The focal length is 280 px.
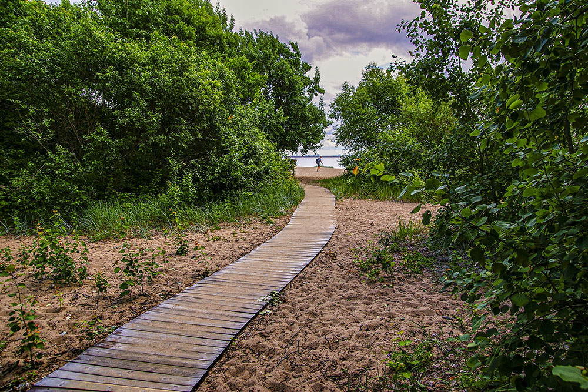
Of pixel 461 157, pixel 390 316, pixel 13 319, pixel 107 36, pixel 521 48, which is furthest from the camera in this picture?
pixel 107 36

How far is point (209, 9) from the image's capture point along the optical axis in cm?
1669

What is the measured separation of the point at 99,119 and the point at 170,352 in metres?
7.30

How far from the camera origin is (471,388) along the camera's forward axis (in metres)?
1.80

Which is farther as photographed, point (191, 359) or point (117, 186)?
point (117, 186)

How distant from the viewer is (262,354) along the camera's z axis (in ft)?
7.86

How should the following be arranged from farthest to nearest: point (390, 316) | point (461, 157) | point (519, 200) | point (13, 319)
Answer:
point (461, 157)
point (390, 316)
point (13, 319)
point (519, 200)

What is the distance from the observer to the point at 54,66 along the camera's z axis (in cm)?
643

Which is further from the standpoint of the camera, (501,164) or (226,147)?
(226,147)

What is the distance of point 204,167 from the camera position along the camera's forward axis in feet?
26.3

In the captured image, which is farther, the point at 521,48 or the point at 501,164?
the point at 501,164

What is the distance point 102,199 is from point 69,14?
4.72 m

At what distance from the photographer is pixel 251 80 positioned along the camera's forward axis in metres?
14.1

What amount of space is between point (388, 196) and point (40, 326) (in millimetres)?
9116

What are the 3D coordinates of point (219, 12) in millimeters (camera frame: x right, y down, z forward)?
(-4848, -11901, 18344)

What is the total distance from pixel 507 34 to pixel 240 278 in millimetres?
3496

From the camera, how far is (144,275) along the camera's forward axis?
3.74m

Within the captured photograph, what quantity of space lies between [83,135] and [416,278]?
25.7ft

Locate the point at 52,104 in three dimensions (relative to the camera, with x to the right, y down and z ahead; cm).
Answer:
(-584, -220, 685)

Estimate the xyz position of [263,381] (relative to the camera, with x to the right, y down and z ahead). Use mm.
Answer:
(-230, 1379, 2111)

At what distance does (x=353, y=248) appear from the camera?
4.79 meters

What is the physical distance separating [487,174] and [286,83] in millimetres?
16378

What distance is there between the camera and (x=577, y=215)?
1.04m
